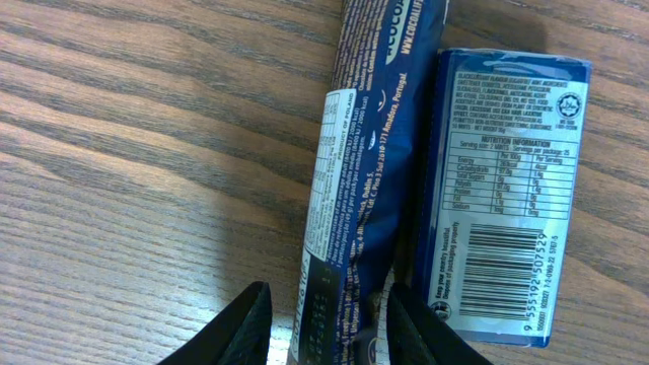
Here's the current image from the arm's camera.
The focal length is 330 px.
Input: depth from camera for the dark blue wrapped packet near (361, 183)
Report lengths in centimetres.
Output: Close to 8.2cm.
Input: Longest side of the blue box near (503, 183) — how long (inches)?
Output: About 3.0in.
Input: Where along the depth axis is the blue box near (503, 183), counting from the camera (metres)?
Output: Looks like 0.085m.
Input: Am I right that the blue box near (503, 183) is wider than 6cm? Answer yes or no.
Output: No
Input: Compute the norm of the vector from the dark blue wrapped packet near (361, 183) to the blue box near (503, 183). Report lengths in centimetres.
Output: Best guess: 3.8cm.
